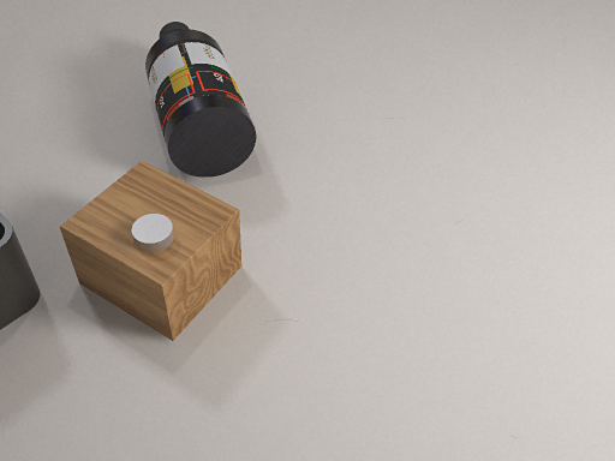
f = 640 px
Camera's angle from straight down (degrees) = 42
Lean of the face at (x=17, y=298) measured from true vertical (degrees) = 0
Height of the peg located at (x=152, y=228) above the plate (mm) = 9
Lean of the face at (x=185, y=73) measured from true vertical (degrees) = 75
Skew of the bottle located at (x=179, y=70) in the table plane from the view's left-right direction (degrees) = 72
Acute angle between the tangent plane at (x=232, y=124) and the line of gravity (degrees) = 0
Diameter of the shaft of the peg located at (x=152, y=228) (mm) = 25
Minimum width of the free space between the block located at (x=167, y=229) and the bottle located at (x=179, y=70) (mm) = 39
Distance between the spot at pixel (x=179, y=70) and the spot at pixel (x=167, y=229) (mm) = 170
